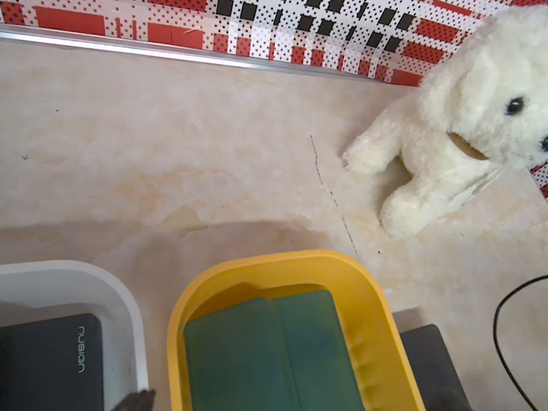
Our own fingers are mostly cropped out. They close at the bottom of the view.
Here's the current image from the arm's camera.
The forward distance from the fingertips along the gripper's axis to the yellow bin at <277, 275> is 6 inches.
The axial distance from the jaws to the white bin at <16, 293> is 4 inches.
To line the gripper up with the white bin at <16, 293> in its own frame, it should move 7 inches left and 2 inches down.
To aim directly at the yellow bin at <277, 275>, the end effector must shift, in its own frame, down.
